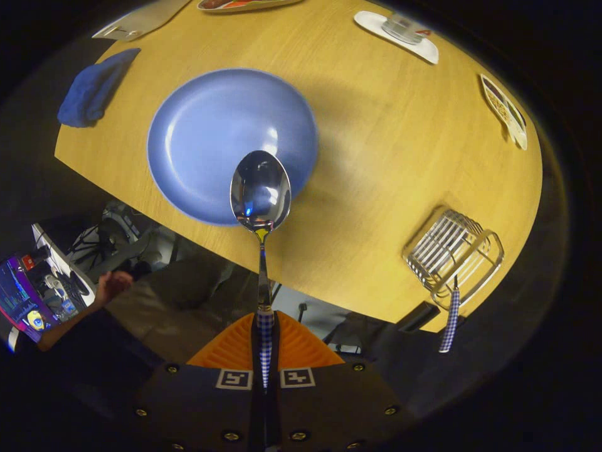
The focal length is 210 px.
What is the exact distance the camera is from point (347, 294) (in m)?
0.29

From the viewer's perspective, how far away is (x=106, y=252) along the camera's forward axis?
0.93 m

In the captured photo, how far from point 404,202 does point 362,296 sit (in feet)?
0.56

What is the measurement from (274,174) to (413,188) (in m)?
0.17

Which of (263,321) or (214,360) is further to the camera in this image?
(263,321)

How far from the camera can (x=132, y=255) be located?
0.89 metres

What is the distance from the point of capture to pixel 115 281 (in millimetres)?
295

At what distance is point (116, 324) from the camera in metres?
0.18

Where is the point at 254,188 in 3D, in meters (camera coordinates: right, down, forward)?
(-0.039, -0.038, 0.170)

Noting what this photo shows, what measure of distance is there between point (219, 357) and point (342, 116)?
0.26 m

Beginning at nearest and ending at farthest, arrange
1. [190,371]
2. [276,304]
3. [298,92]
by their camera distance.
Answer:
[190,371]
[298,92]
[276,304]

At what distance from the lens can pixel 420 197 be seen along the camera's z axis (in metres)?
0.23

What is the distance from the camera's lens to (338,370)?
0.06m

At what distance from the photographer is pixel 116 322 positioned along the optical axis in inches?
7.29

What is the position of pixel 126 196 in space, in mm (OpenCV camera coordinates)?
(-272, -60, 238)

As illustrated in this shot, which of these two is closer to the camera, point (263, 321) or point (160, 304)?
point (263, 321)

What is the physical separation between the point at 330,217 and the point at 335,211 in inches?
0.42

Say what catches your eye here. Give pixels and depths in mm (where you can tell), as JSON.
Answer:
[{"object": "wire cutlery holder", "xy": [450, 251]}, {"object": "checked handle", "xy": [450, 320]}, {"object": "lit screen", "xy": [14, 297]}, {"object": "blue plate", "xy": [212, 134], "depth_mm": 199}, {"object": "round wooden table", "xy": [394, 163], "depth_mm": 215}, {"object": "blue cloth", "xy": [91, 91]}]
